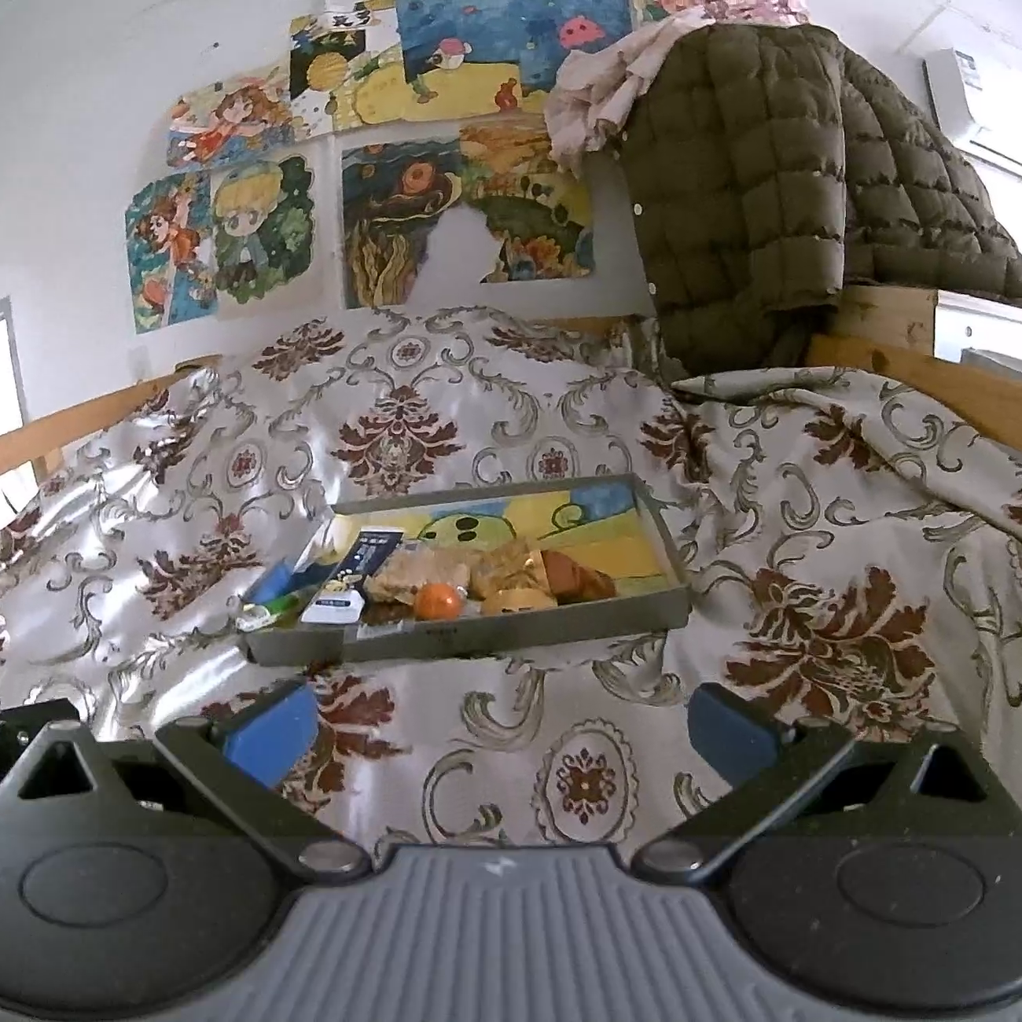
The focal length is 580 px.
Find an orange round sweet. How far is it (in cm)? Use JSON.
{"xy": [439, 602], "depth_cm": 42.3}
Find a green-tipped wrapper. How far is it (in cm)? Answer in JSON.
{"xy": [272, 608], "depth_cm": 45.9}
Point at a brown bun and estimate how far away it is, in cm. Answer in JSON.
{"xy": [575, 582], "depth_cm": 44.4}
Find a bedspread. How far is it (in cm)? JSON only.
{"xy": [850, 598], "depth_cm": 34.8}
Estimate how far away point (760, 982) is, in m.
0.036
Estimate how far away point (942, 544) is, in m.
0.302
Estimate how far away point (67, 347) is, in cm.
114.9
